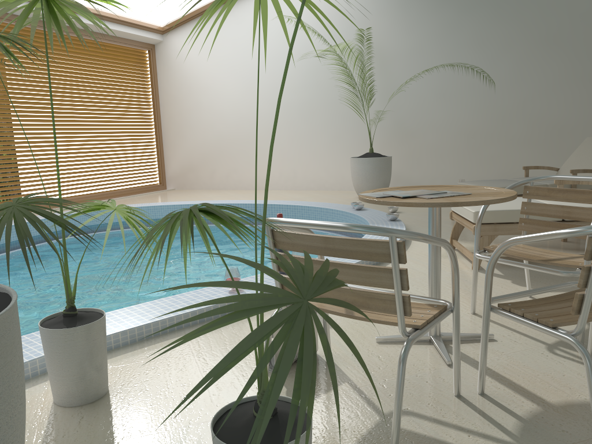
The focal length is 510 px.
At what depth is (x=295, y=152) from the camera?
9.66 m

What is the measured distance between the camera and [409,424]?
1.78m

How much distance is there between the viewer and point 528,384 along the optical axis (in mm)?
2019

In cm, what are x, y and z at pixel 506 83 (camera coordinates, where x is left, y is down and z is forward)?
(-327, -215, 795)

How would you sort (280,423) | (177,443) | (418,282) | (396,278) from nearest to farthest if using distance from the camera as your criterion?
(280,423)
(396,278)
(177,443)
(418,282)

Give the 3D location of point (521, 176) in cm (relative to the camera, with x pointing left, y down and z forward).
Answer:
(-356, -72, 808)

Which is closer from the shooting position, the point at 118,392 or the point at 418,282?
the point at 118,392

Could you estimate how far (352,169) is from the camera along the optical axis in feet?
26.5

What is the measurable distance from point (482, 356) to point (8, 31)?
8.61 meters

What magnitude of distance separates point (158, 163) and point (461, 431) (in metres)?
10.0

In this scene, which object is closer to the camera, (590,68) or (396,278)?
(396,278)

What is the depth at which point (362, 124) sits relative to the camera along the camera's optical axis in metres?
9.02

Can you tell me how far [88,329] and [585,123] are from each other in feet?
25.6

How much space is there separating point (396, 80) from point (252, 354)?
718 cm

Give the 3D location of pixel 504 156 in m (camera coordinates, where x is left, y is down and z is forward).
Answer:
(-3.32, -1.04, 8.13)

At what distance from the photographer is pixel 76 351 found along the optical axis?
6.40ft

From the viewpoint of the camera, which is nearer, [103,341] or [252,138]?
[103,341]

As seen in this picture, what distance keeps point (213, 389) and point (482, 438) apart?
1.03 m

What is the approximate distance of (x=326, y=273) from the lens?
98 cm

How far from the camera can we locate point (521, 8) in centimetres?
771

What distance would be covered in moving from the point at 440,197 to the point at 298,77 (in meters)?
7.66

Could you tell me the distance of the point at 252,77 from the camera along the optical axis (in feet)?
32.1

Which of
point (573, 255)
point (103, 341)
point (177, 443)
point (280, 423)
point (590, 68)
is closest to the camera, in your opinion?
point (280, 423)
